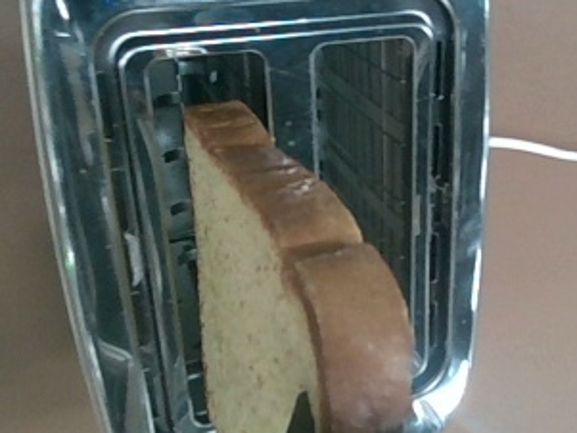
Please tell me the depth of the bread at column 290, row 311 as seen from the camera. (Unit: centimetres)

15.0

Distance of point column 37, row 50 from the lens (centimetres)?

22.6

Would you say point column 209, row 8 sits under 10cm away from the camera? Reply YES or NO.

NO.

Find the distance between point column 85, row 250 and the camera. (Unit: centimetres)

25.3

